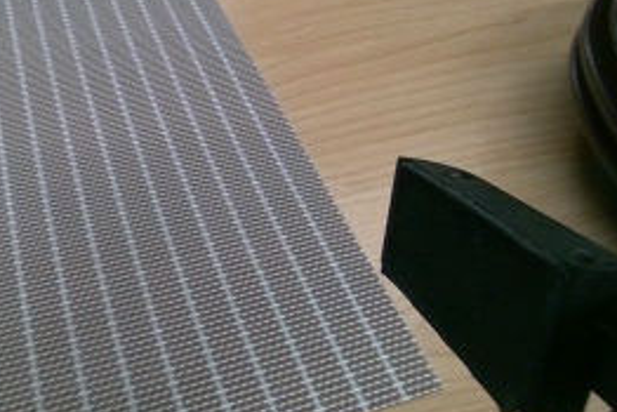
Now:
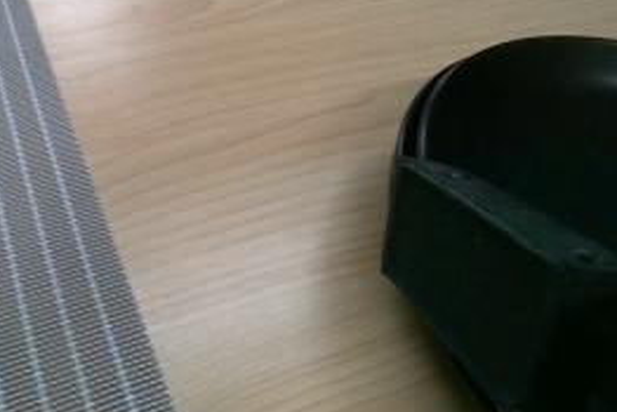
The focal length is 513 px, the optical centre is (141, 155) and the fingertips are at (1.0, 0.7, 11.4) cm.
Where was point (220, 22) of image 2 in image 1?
out of view
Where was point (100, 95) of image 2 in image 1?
[257, 11]
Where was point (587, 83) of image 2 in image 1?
out of view
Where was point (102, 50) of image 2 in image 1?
out of view
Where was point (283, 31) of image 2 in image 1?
out of view
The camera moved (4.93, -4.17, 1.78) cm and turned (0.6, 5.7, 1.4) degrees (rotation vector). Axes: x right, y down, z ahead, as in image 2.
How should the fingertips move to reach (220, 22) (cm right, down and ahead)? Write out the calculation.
Same point in image 1: out of view, so can't triangulate
Depth ≈ 28.1 cm
Right of the camera = (x − centre x) × depth / focal length = (220 − 141) × 28.1 / 513 = 4.3 cm
Down from the camera = (y − centre y) × depth / focal length = (22 − 155) × 28.1 / 513 = -7.3 cm
From the fingertips = (right, down, depth) − fingertips = (4.3, -7.3, 28.1) − (1.0, 0.7, 11.4) = (3.3, -8.0, 16.7) cm
Between the fingers? no
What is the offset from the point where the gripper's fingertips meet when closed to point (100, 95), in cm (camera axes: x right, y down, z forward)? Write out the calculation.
Same point in image 1: (257, 11)
Lens distortion: small
With the camera's turn undone = (257, 11) rotated by (-0.6, -5.7, -1.4) degrees = (201, 17)
Disparity in x = 201 − 100 = 101 px
Pixels from centre = 201 − 141 = 60 px
Depth = (focal length × move right − pixels from centre × move ahead) / disparity = (513 × 4.93 − 60 × 1.78) / 101 = (2529.09 − 106.8) / 101 = 2422.29 / 101 = 24.0 cm
Right of the camera = (x − centre x) × depth / focal length = (100 − 141) × 24.0 / 513 = -1.9 cm
Down from the camera = (y − centre y) × depth / focal length = (95 − 155) × 24.0 / 513 = -2.8 cm
From the fingertips = (right, down, depth) − fingertips = (-1.9, -2.8, 24.0) − (1.0, 0.7, 11.4) = (-2.9, -3.5, 12.6) cm
Between the fingers? no
